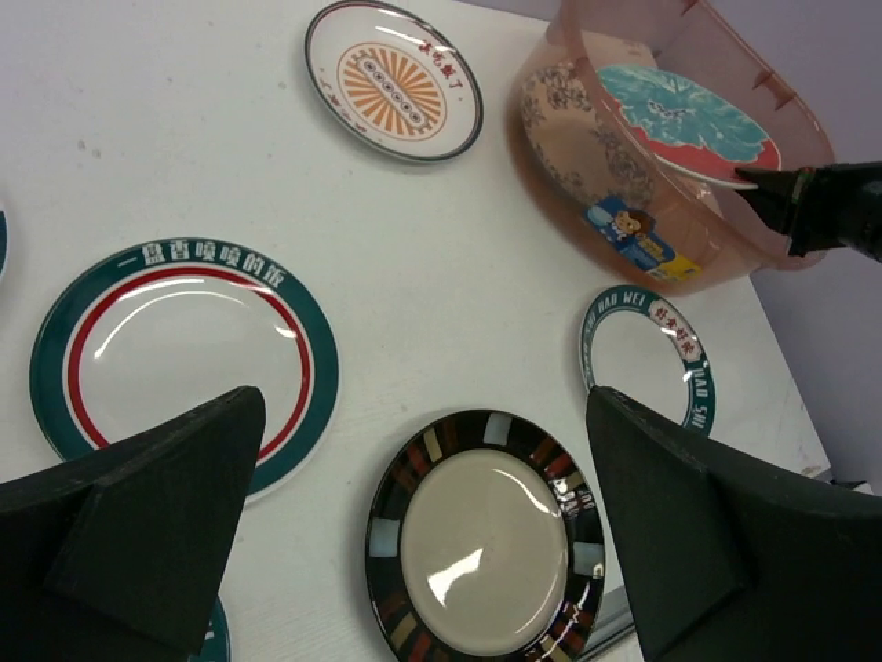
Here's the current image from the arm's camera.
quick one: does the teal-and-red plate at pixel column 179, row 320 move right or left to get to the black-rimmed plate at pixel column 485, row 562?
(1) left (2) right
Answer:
2
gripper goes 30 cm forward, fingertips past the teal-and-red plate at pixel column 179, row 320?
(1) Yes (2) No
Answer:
1
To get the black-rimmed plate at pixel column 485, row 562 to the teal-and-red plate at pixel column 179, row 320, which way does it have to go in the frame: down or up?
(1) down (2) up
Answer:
2
